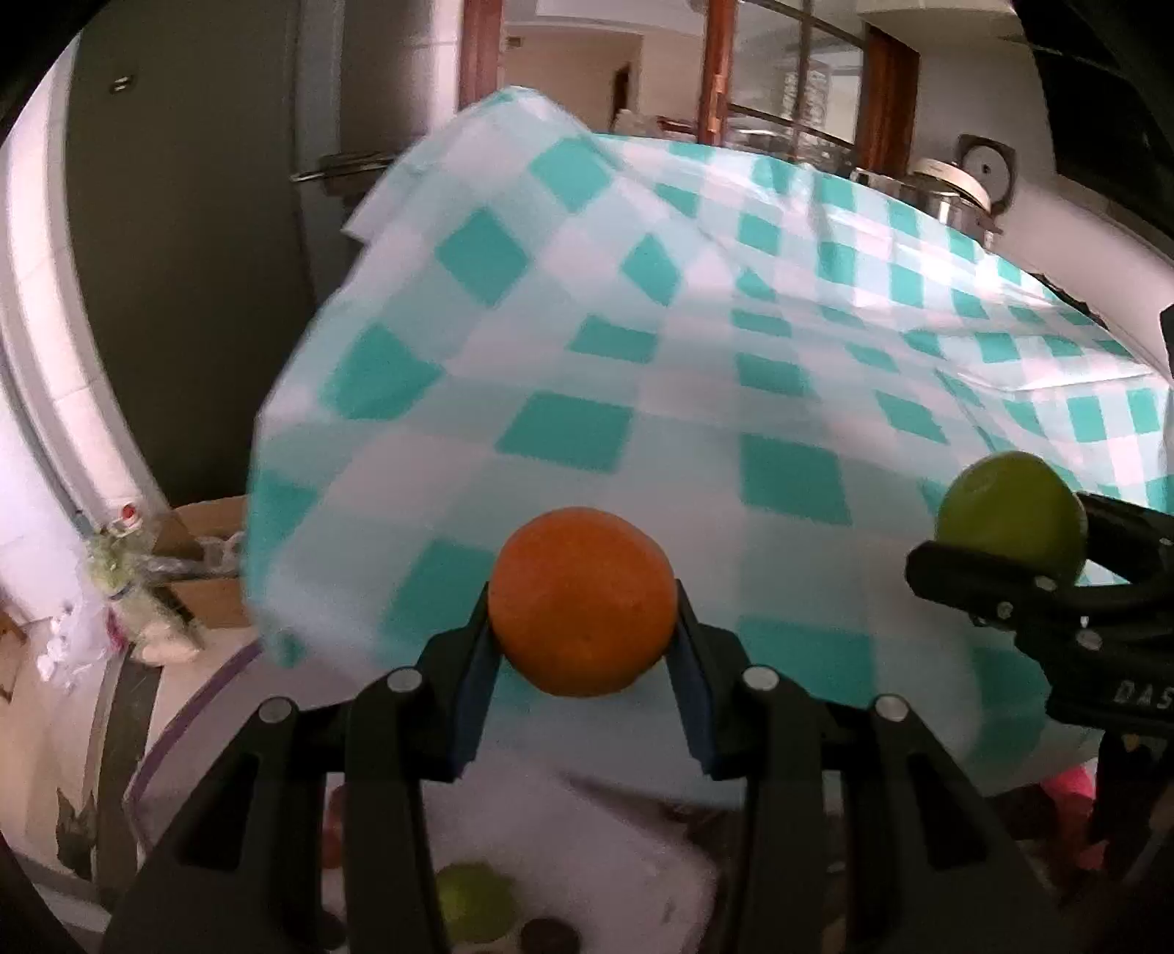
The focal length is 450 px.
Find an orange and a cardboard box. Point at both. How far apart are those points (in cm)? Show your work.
Orange: pixel (580, 588), depth ≈ 9.4 cm
Cardboard box: pixel (213, 604), depth ≈ 70.7 cm
Gap across the image ≈ 83.4 cm
Depth gap = 70.7 − 9.4 = 61.3 cm
Straight-line distance = √(gap across the image² + depth gap²) = √(83.4² + 61.3²) = 103.5 cm
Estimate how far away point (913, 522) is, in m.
0.185
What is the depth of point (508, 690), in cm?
12.5
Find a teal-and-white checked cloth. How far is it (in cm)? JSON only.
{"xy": [756, 359], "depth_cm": 30.5}
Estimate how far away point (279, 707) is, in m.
0.066
